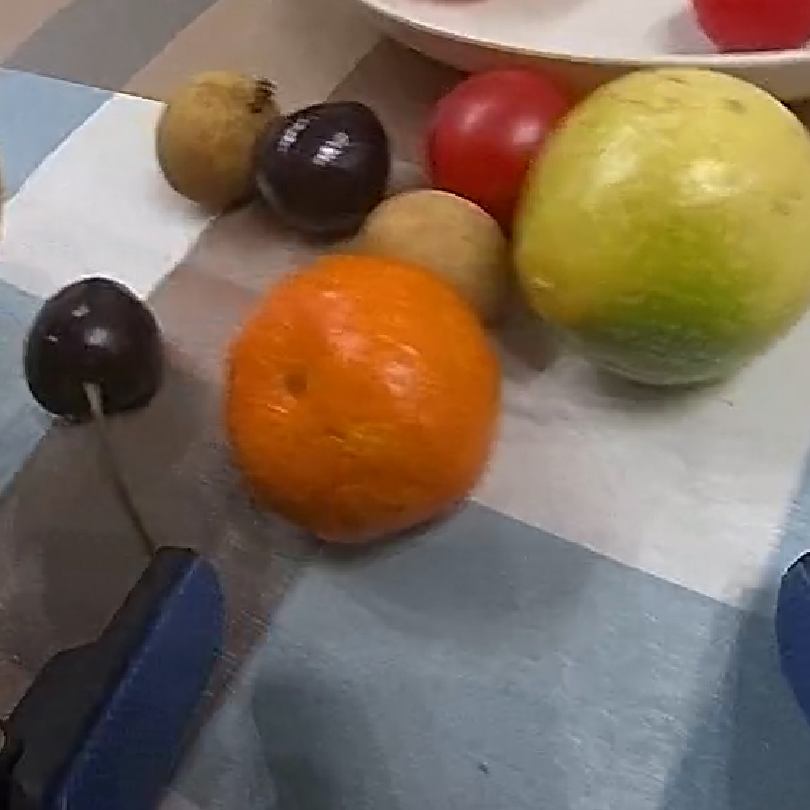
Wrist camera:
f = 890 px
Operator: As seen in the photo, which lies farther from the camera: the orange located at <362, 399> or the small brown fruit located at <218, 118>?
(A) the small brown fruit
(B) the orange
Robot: (A)
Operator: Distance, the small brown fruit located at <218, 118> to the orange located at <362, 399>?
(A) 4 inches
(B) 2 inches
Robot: (A)
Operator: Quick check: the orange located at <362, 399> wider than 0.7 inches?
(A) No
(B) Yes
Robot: (B)
